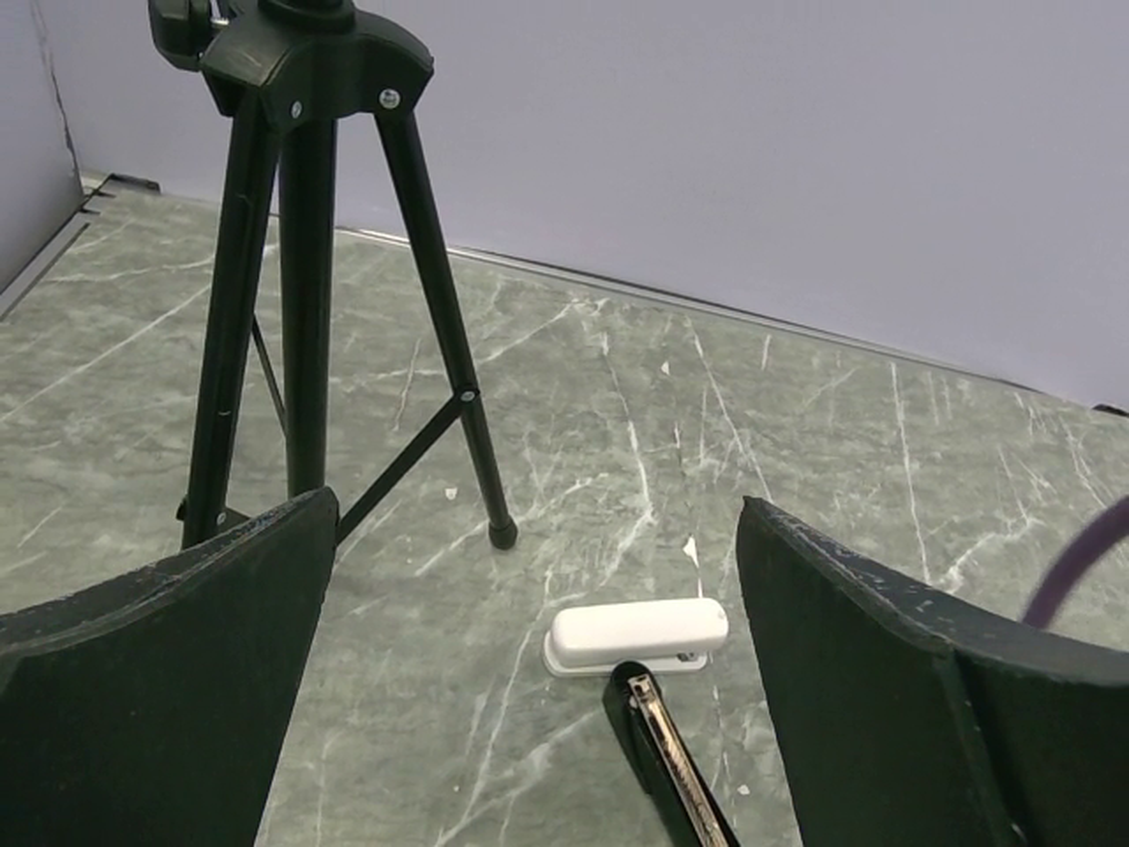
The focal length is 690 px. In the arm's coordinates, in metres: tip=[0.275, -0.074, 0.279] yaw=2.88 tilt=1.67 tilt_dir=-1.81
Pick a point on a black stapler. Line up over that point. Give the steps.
Black stapler: at (644, 727)
Where the gripper would land: (391, 841)
Offset right in the image ≈ 0.123 m
Offset up in the image ≈ 0.058 m
Image right, in the arm's axes = (cos(yaw), sin(yaw)) = (cos(2.88), sin(2.88)) = (-0.966, 0.259)
Image up, in the arm's axes = (-sin(yaw), cos(yaw)) = (-0.259, -0.966)
Move = offset right * image right + offset up * image up = 0.123 * (-0.966, 0.259) + 0.058 * (-0.259, -0.966) = (-0.134, -0.024) m
Target = tip + move = (0.275, -0.074) + (-0.134, -0.024) = (0.141, -0.098) m
Length of the move = sqrt((-0.134)^2 + (-0.024)^2) = 0.136 m
Already lined up (within 0.02 m)? 0.136 >= 0.02, so no
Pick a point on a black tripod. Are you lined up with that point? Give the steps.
Black tripod: at (288, 66)
Where the gripper would land: (391, 841)
Offset right in the image ≈ -0.082 m
Offset up in the image ≈ 0.104 m
Image right, in the arm's axes = (cos(yaw), sin(yaw)) = (cos(2.88), sin(2.88)) = (-0.966, 0.259)
Image up, in the arm's axes = (-sin(yaw), cos(yaw)) = (-0.259, -0.966)
Move = offset right * image right + offset up * image up = -0.082 * (-0.966, 0.259) + 0.104 * (-0.259, -0.966) = (0.052, -0.122) m
Target = tip + move = (0.275, -0.074) + (0.052, -0.122) = (0.327, -0.196) m
Length of the move = sqrt(0.052^2 + (-0.122)^2) = 0.133 m
Lined up (within 0.02 m)? 0.133 >= 0.02, so no
